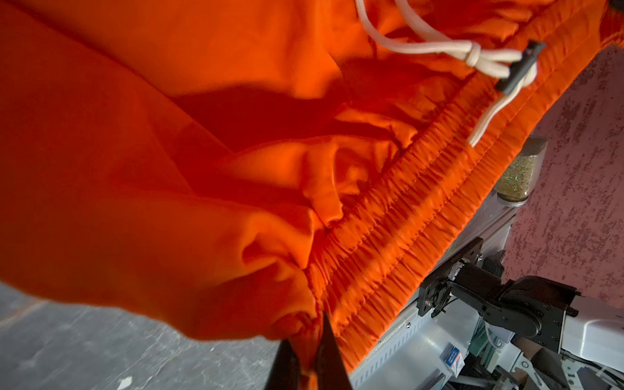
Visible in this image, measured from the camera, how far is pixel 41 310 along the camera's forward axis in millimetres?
108

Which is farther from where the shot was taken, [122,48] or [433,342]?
[433,342]

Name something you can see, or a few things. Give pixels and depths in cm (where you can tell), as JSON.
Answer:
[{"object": "orange shorts", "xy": [194, 170]}, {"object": "gathered waistband", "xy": [406, 223], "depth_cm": 11.8}]

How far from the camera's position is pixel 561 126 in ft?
1.620

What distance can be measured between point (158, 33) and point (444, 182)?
0.151 m

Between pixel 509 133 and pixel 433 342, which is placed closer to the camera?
pixel 509 133

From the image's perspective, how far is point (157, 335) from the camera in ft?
0.480

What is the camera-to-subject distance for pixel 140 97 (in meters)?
0.099

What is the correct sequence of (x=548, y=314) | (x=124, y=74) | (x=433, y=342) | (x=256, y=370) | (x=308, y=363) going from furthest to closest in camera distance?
1. (x=433, y=342)
2. (x=548, y=314)
3. (x=256, y=370)
4. (x=124, y=74)
5. (x=308, y=363)

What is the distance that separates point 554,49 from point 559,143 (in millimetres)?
531

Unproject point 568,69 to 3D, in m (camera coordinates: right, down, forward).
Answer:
(0.154, -0.071, 0.142)

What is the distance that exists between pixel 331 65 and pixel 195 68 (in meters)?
0.076

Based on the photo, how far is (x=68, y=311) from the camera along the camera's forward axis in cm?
11.4

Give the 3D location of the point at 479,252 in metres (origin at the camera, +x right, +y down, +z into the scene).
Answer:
(0.343, 0.111, 0.479)

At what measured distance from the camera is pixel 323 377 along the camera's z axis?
0.206 ft

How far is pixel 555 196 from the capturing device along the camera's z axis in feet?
1.742

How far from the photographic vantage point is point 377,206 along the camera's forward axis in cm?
11.9

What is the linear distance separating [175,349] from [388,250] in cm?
15.8
